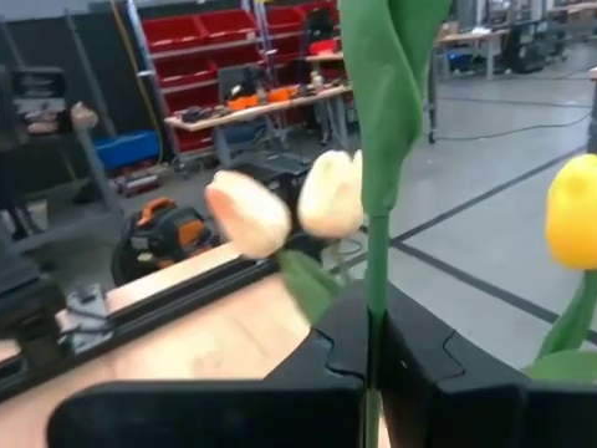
Can you tell if pixel (591, 143) is closer to the camera than pixel (263, 55)?
Yes
Tell me how far into the scene pixel (97, 242) sits, measured from the camera. [centimeters] Just the number.
298.8
please estimate depth for pixel (382, 265)
[centimeters] Just the number.
9.0
quick q: pixel (139, 360) under 100 centimeters from the cam?
Yes
Tell me how far into the scene pixel (113, 301) sits, measured from the camera. [centimeters] Just the number.
72.4
Give the depth of pixel (583, 159) relative to the camera. [centimeters] Just the number.
14.1
Distance, pixel (139, 360) to pixel (591, 143)? [centimeters] Just the number.
254.8
